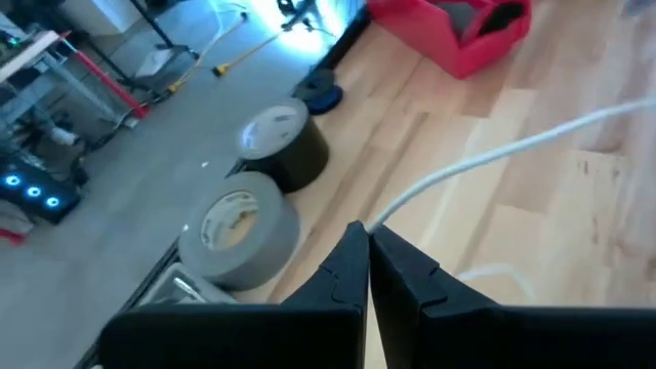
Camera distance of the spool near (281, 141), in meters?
The distance from the camera to the spool near (281, 141) is 0.400 m.
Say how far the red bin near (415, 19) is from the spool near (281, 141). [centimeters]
Taking depth into account, the red bin near (415, 19) and the spool near (281, 141) are 25.3 cm apart.
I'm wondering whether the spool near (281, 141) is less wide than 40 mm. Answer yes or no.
No.
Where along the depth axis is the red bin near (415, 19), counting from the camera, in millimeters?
The distance between the lens and the red bin near (415, 19) is 452 mm.
